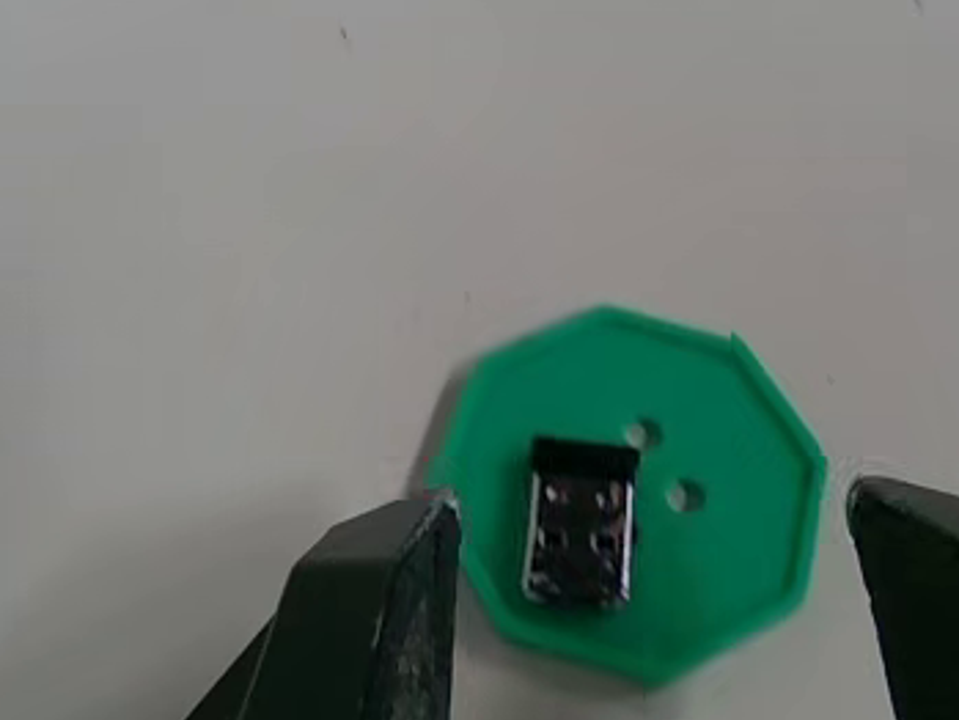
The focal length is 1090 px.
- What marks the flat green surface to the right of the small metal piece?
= Two small round holes
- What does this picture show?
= A small black and shiny metal piece, which looks like a USB receiver, rests on a green, many-sided plastic disc on a pale surface, with dark gripper fingers on either side.
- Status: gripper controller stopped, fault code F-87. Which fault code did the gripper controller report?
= F-87
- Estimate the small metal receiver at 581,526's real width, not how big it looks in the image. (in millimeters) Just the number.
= 12
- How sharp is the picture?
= It is somewhat soft and blurry.
